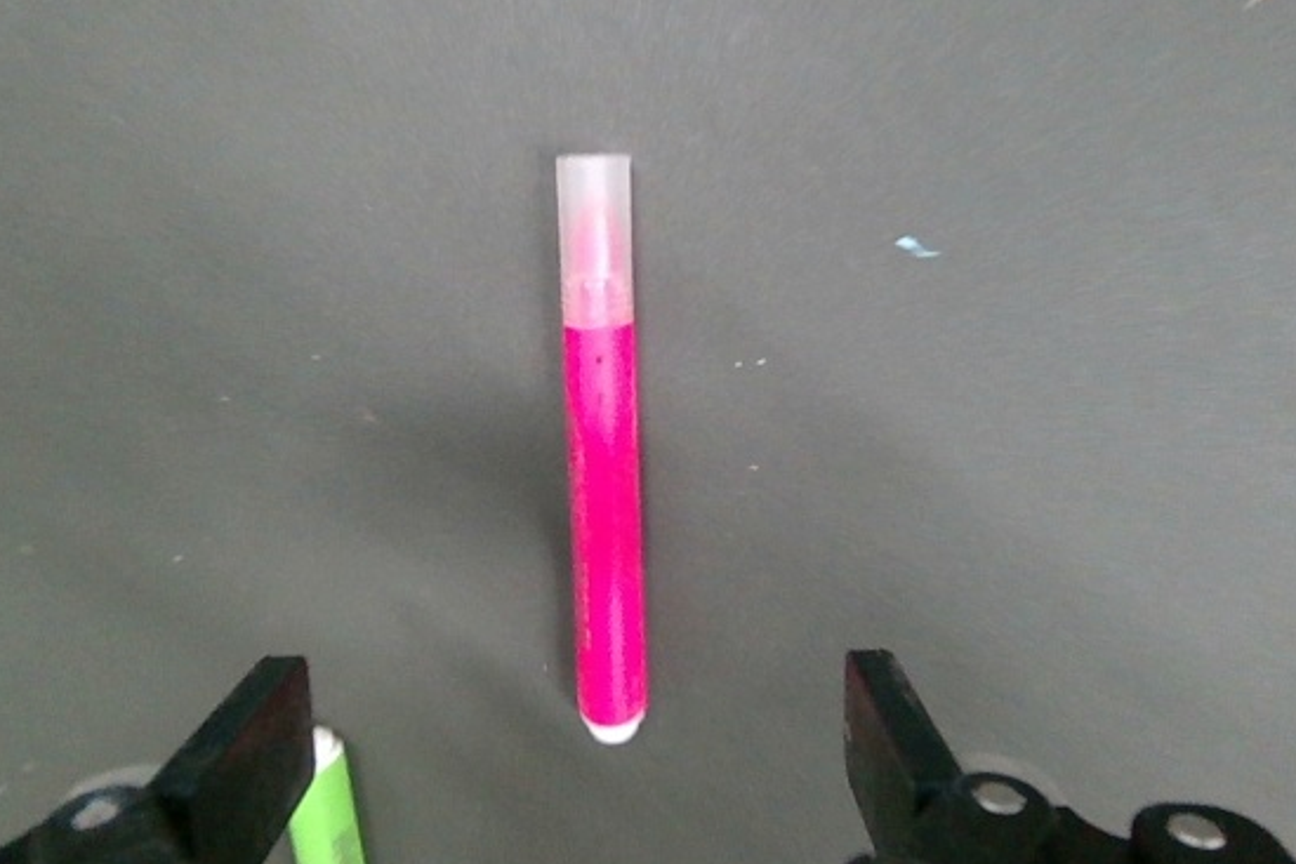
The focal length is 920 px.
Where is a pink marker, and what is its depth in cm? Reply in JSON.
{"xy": [604, 476], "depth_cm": 19.1}
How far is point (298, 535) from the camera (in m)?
0.215
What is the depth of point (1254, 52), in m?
0.181
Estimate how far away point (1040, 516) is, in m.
0.202
